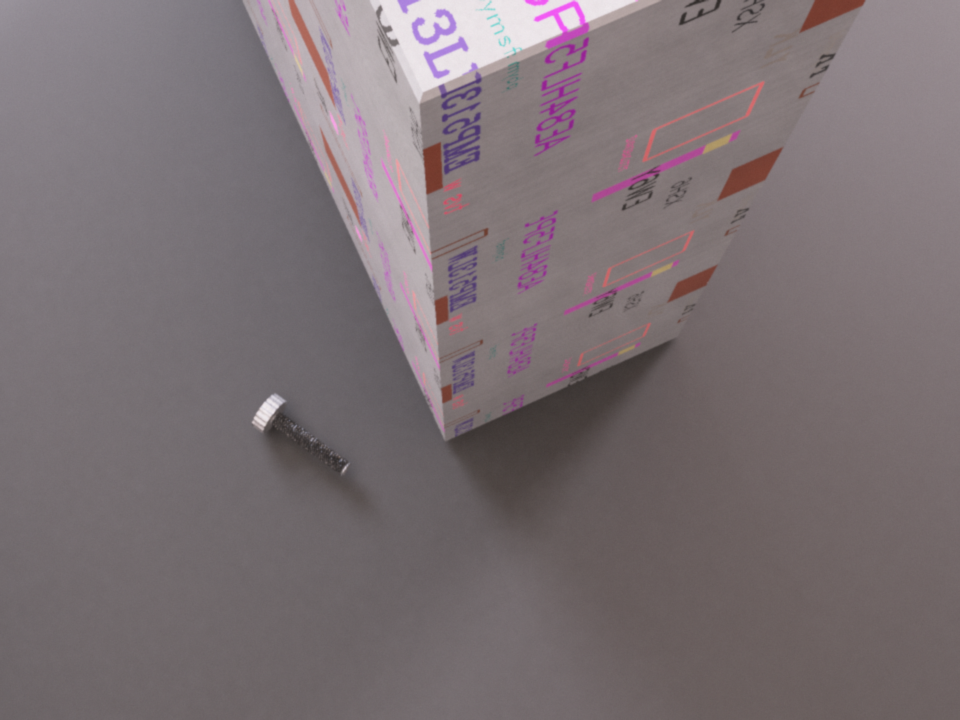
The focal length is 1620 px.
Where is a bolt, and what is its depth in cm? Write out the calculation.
Location: (296, 433)
Edges: (260, 407), (346, 471)
Span in the image = √((346 − 260)² + (471 − 407)²) = 107 px
Real span ≈ 2.5 cm
Depth = focal length × real span ÷ span in the image = 1620 × 2.5 ÷ 107 = 37.9 cm
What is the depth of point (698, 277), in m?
0.338
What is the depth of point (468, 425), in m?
0.385
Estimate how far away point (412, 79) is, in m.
0.176
